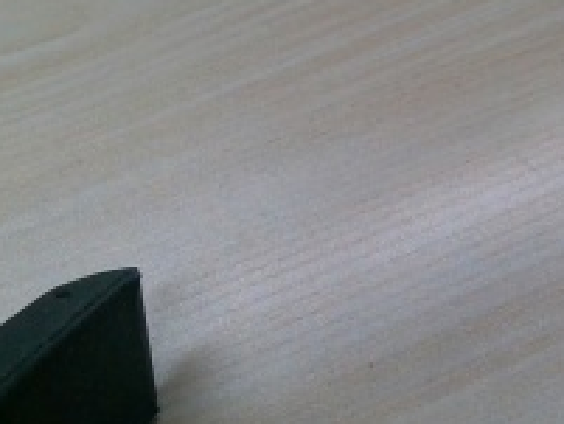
### Compare the depth of the point at column 551, row 383 and the point at column 189, row 49. Which is farther?
The point at column 189, row 49.

### Tell me how far it is between the point at column 411, row 408 and the point at column 273, row 220.
Approx. 4.3 centimetres.

### Does the point at column 526, row 231 or the point at column 79, row 338 sit farther from the camera?
The point at column 526, row 231.

### please estimate depth for the point at column 273, row 220
Approx. 11.7 centimetres.

### Please report the distance between the lens and the point at column 172, row 307.
Approx. 11.1 centimetres.

### Camera distance of the point at column 411, row 408?
Approx. 9.5 centimetres.

